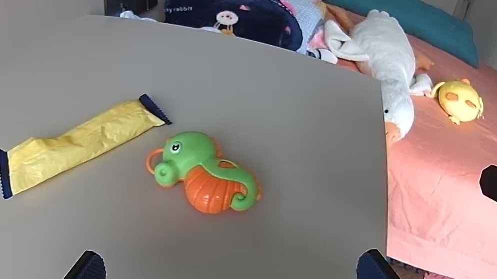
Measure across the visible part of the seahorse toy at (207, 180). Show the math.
True size: about 6.8 cm
Opposite edges: (165, 143), (240, 210)
Apparent size = sqrt((240 - 165)^2 + (210 - 143)^2) = 101 px
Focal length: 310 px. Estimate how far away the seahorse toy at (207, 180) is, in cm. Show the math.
Depth = focal length * true size / apparent size = 310 * 6.8 / 101 = 20.9 cm
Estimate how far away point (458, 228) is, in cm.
79.2
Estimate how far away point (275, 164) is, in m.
0.244
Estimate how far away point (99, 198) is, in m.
0.202
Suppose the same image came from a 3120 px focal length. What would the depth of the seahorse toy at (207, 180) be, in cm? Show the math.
Depth = focal length * true size / apparent size = 3120 * 6.8 / 101 = 210.1 cm
